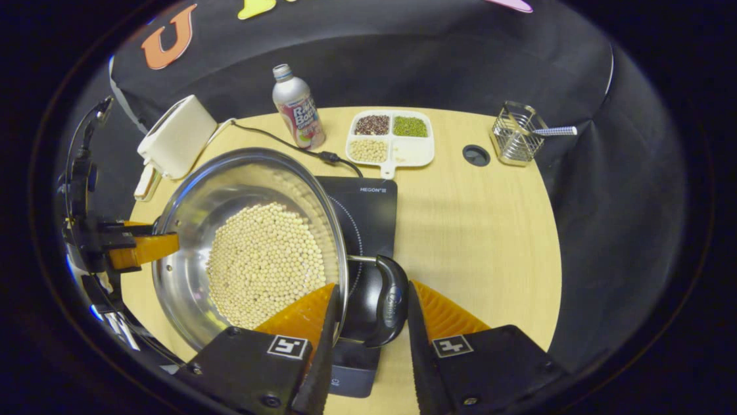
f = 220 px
Looking at this photo, what's the depth of the steel pot at pixel (248, 244)? Give it in centimetres. Tell me briefly.
I'd say 22.1 centimetres.
What's the as-the-crow-flies distance from the induction cooktop at pixel (367, 198) to the drink bottle at pixel (298, 115)? Give it in centimetres. Tell me briefly.
~19.9 centimetres
When you look at this photo, can you tell me which of the two, the spot at pixel (396, 151) or the induction cooktop at pixel (367, 198), is positioned farther away from the camera that took it? Tell me briefly.
It would be the spot at pixel (396, 151).
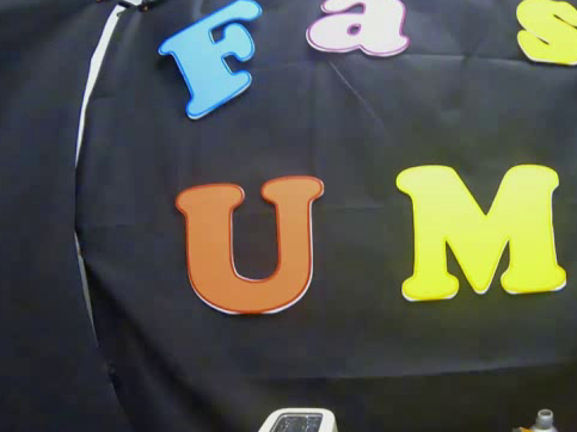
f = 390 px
Looking at this photo, what's the depth of the spot at pixel (576, 298)? Give it in centimetres. Tell me briefly.
I'd say 56.4 centimetres.
What's the as-the-crow-flies distance from the spot at pixel (576, 298) to the spot at pixel (412, 0)? Give it in centimetres. Tell me briefly.
~86.9 centimetres
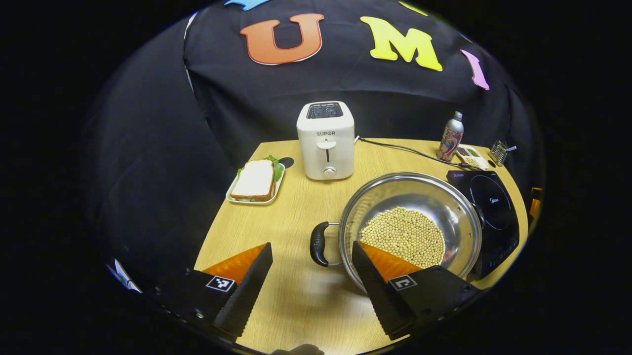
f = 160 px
Looking at this photo, what's the depth of the steel pot at pixel (444, 197)? Give it in centimetres. Tell me briefly.
I'd say 23.2 centimetres.
What's the as-the-crow-flies distance from the wooden table at pixel (296, 296) to the spot at pixel (269, 246)? Give it in centimetres. Tell me briefly.
~14.3 centimetres
